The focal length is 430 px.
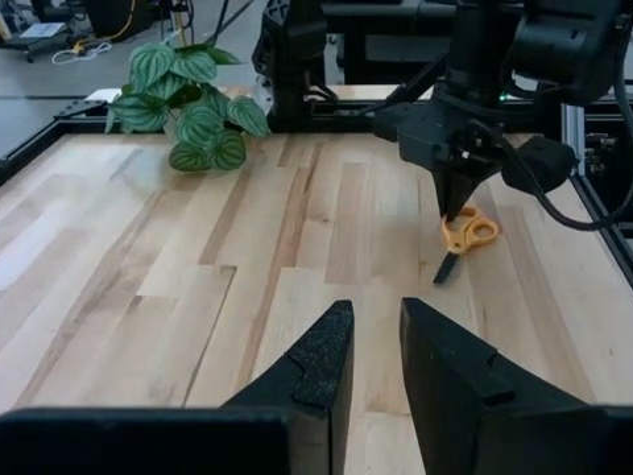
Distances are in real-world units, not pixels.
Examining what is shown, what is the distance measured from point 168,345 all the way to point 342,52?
923 mm

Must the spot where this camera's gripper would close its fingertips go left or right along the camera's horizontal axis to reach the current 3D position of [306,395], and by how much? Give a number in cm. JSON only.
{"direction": "left", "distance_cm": 1.7}

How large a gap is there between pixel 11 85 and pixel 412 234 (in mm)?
4351

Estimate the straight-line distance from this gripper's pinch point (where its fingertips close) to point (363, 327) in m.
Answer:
0.252

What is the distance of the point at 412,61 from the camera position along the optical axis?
1.058 meters

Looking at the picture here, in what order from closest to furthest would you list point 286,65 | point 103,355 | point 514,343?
point 514,343, point 103,355, point 286,65

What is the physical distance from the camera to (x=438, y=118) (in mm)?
353

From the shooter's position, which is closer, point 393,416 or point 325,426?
point 325,426

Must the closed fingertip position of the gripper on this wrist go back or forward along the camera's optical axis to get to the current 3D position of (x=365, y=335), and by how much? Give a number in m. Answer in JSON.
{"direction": "forward", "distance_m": 0.239}

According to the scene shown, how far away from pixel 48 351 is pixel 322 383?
0.380 m

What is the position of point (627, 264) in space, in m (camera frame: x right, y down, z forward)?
(0.290, 0.025, 0.381)

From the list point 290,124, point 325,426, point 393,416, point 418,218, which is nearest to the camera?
point 325,426

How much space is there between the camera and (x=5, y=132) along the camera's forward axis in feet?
9.643

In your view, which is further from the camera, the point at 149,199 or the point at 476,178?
the point at 149,199

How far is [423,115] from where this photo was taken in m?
0.361

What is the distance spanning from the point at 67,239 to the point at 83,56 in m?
4.499

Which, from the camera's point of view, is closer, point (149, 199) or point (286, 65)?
point (149, 199)

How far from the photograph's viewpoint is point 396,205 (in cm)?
48.1

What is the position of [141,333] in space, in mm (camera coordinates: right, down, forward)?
(-148, 81, 369)

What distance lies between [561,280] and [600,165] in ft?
1.070

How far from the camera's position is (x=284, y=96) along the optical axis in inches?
23.72

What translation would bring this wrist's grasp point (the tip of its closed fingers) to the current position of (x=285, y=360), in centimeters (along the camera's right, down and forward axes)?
(-2.1, 0.1, -3.6)

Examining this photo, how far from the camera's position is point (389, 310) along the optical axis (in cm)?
36.5

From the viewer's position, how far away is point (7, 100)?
11.089 feet

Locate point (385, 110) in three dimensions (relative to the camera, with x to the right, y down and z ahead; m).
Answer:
(0.070, -0.127, 0.425)

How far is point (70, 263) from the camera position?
448 mm

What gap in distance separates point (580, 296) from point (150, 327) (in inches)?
14.71
